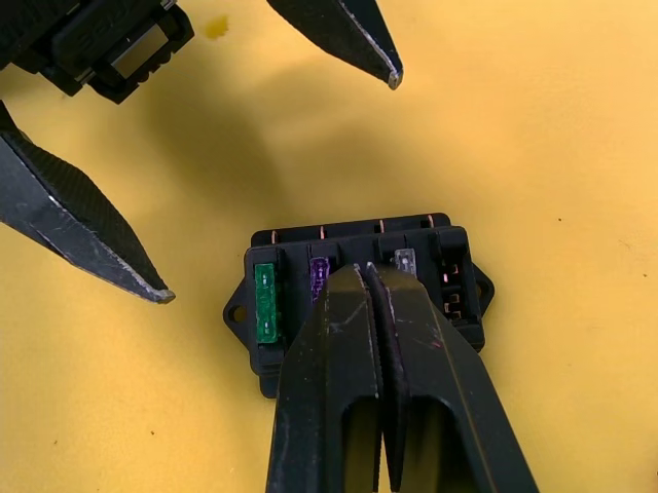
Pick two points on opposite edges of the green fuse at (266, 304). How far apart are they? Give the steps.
Actual span ~ 2.1 cm
Edge pixels: (266, 264), (267, 342)
Span in pixels = sqrt((267 - 266)**2 + (342 - 264)**2) = 78 px
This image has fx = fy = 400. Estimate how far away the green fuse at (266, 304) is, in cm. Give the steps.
Depth = focal length * actual span / span in pixels = 400 * 2.1 / 78 = 10.8 cm
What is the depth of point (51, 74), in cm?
10.4
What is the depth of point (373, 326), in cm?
6.8
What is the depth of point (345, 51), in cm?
10.3
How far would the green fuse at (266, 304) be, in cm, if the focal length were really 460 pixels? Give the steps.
Depth = focal length * actual span / span in pixels = 460 * 2.1 / 78 = 12.4 cm
